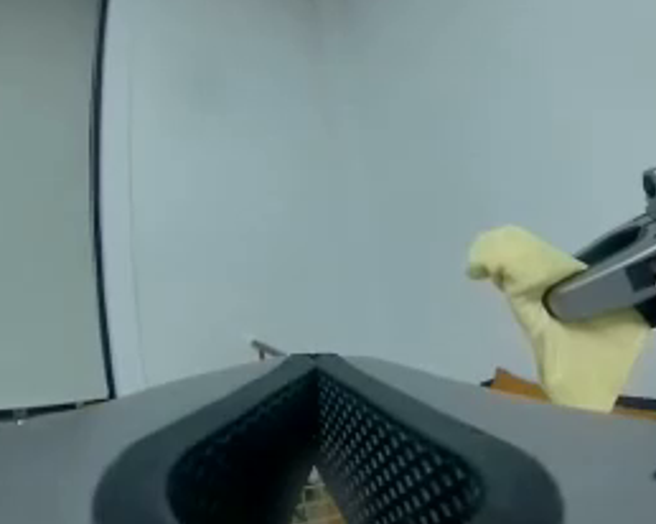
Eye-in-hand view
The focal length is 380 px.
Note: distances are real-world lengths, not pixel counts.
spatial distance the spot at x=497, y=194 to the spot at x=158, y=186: 1.26 metres
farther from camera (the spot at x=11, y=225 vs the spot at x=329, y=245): the spot at x=329, y=245
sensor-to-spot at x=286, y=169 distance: 1.69 metres
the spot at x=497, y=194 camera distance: 1.33 metres
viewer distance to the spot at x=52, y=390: 1.32 metres
